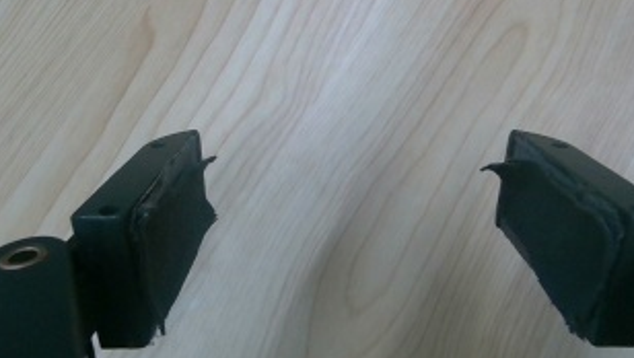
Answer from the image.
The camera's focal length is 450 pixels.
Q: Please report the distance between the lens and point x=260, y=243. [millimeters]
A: It's 140 mm away.
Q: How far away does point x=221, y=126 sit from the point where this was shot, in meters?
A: Its depth is about 0.156 m.
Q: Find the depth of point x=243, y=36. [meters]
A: Maybe 0.166 m.
